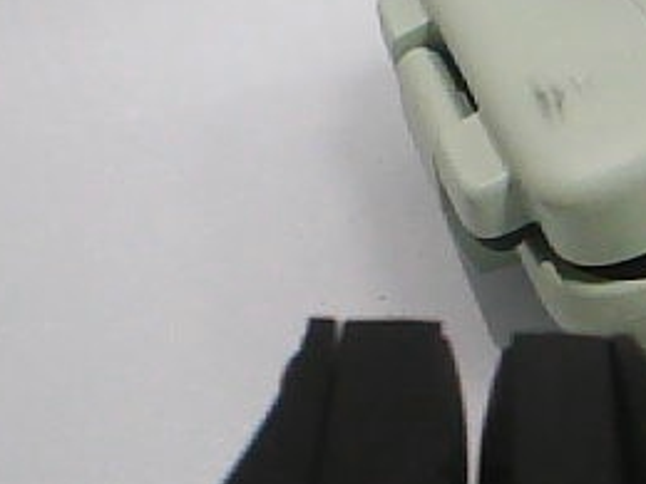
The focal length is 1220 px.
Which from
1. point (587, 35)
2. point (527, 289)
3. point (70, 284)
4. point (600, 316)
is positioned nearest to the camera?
point (600, 316)

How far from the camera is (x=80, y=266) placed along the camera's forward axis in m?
0.586

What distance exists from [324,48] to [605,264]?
1.131 feet

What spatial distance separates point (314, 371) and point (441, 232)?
0.439 metres

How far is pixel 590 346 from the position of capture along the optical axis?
0.354 feet

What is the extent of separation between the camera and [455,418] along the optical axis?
0.098m

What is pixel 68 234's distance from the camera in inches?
23.99

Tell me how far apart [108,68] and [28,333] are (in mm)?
239

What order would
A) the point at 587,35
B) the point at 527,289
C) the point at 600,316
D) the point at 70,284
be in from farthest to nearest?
the point at 70,284, the point at 527,289, the point at 587,35, the point at 600,316

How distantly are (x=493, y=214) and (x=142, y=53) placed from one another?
38.4 cm

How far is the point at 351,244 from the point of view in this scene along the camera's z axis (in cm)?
54.8

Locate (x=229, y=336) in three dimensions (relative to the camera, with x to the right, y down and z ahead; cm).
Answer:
(-3.8, 3.8, 51.9)

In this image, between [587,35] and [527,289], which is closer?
[587,35]

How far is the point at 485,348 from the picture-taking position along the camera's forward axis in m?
0.473

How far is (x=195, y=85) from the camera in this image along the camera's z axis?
704 mm

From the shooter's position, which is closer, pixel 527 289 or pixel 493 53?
pixel 493 53

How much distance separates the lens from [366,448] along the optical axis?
0.094 meters

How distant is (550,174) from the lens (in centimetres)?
38.9

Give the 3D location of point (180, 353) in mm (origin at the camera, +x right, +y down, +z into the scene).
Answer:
(-57, 45, 518)

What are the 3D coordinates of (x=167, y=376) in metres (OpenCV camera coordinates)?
(-0.061, 0.053, 0.509)

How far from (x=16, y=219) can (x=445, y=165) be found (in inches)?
10.71

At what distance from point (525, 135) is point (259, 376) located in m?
0.154

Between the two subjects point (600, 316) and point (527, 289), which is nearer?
point (600, 316)
